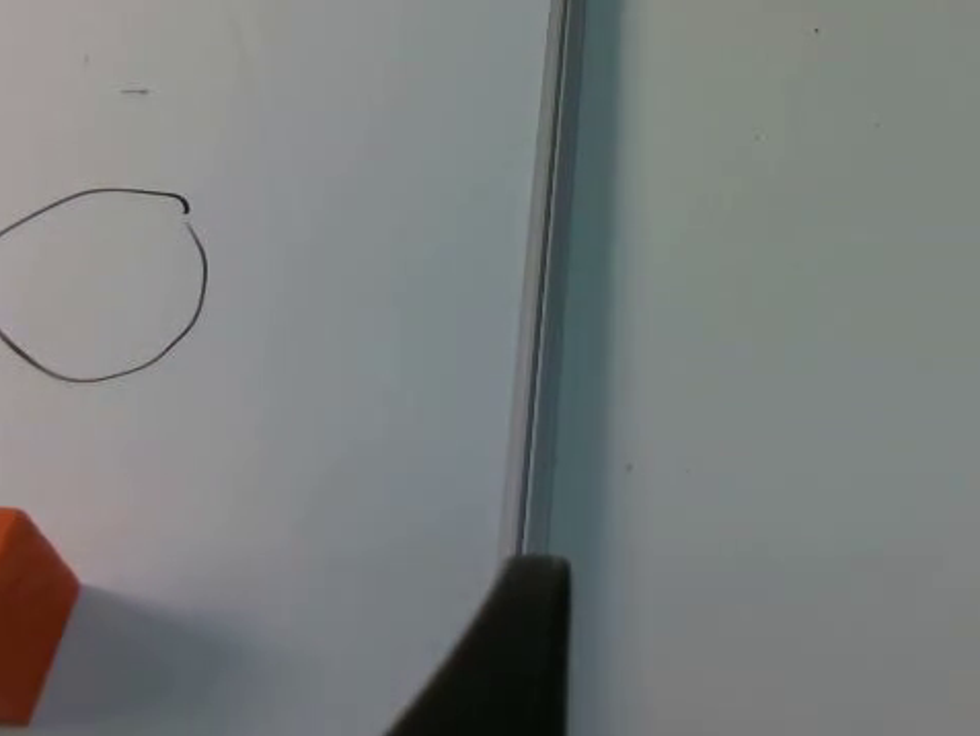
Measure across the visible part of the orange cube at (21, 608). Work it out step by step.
True span ≈ 6.7 cm
Endpoints: (21, 512), (21, 724)
Apparent span = 724 - 512 = 212 px
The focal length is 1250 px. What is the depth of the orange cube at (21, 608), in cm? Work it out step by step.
Distance from the camera = focal length * true span / apparent span = 1250 * 6.7 / 212 = 39.5 cm
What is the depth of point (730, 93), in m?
0.569
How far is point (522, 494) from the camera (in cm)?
43.2
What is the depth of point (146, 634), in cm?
40.5
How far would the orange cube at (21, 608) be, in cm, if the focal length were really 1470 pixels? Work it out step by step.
Distance from the camera = focal length * true span / apparent span = 1470 * 6.7 / 212 = 46.5 cm
